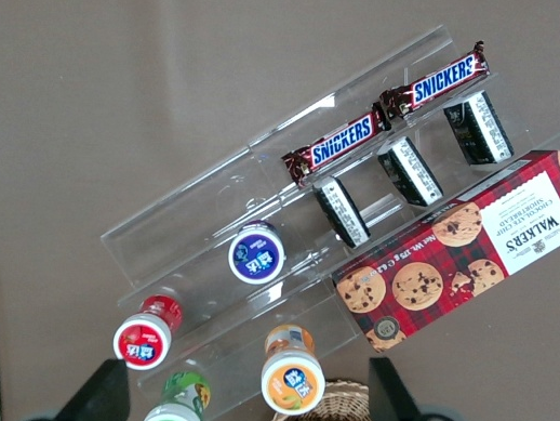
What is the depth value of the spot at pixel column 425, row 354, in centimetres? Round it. 61 cm
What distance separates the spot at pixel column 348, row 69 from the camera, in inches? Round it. 22 in
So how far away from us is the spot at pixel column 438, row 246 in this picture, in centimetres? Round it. 41 cm
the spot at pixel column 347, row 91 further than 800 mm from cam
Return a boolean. false
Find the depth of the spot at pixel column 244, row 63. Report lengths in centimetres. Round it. 56 cm
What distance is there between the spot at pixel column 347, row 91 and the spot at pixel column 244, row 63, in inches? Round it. 5 in
